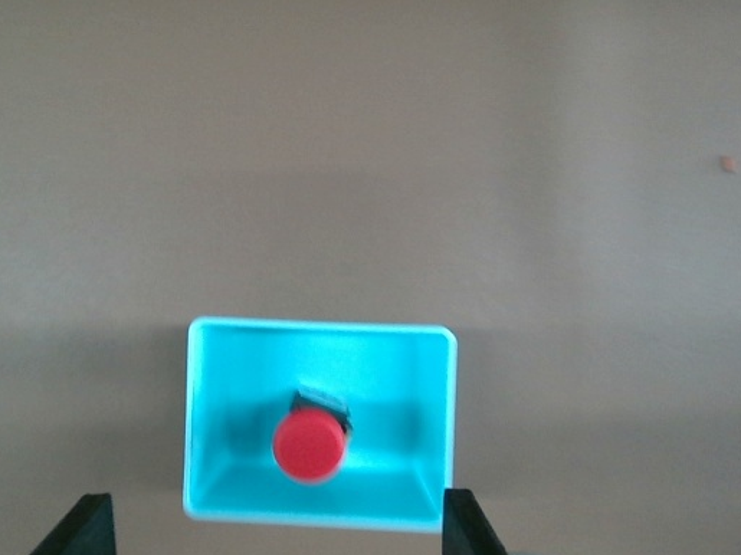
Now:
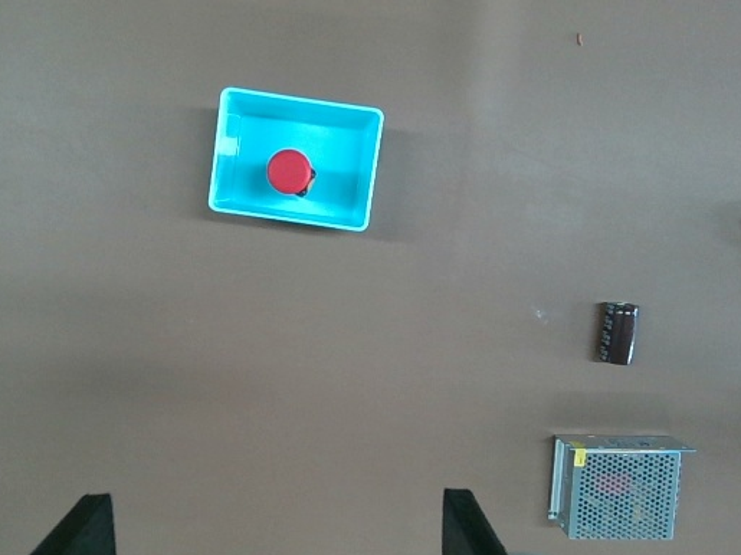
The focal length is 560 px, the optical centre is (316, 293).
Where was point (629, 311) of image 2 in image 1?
out of view
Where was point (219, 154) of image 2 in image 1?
[193, 422]
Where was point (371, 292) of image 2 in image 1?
out of view
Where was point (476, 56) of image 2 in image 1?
[574, 208]
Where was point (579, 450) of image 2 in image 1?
out of view
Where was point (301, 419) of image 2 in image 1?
out of view
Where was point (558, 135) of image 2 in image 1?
[720, 310]
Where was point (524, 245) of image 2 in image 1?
[693, 484]
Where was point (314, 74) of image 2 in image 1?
[332, 260]
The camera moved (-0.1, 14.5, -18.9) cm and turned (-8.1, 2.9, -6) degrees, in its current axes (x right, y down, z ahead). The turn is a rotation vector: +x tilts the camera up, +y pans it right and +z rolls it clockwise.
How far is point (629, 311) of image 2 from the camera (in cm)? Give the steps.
Same point in image 1: out of view, so can't triangulate
Estimated depth ~ 56.0 cm
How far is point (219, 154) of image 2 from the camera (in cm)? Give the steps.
Same point in image 1: (193, 422)
Lens distortion: small
Corrected for the turn = (193, 422) rotated by (8.1, -2.9, 6) degrees = (157, 327)
Shift in y = 327 - 154 = 173 px
Pixels from centre = 327 - 293 = 34 px
Depth = (focal length * move down - pixels from centre * move ahead) / shift = (560 * 14.5 - 34 * (-18.9)) / 173 = (8120 - (-642.6)) / 173 = 8762.6 / 173 = 50.7 cm
